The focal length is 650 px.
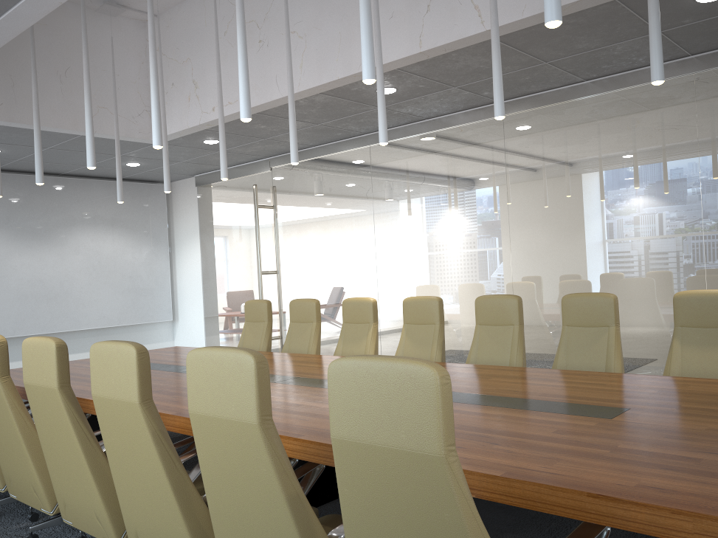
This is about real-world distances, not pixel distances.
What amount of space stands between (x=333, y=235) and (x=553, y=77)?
3.86 metres

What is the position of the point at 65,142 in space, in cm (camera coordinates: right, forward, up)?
(-372, 827, 160)

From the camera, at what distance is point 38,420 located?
144 inches

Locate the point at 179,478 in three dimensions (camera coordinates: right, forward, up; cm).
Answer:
(-80, 291, -93)

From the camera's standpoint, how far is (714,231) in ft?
19.8

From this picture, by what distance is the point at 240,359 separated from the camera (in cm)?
236

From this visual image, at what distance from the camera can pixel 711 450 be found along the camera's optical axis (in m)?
2.54

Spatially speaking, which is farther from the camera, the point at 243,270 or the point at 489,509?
the point at 243,270

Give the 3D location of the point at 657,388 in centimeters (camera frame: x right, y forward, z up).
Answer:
(172, 378, -69)

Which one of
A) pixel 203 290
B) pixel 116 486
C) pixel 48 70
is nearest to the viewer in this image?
pixel 116 486

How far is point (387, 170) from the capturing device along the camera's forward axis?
28.2 ft

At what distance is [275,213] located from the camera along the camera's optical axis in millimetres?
10071

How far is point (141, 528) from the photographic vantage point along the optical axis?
320cm

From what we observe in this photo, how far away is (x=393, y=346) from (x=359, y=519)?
654cm

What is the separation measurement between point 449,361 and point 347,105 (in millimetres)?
3302

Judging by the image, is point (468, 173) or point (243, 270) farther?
point (243, 270)

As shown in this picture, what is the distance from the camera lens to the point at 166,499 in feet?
9.61

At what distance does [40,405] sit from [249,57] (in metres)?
4.60

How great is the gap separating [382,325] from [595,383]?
15.8 ft

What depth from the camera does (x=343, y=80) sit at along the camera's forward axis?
6234 mm

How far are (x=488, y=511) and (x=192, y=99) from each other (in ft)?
18.6

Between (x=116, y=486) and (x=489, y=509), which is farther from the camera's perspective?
(x=489, y=509)

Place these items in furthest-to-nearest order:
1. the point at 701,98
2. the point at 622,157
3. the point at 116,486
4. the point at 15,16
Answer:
the point at 622,157, the point at 701,98, the point at 15,16, the point at 116,486
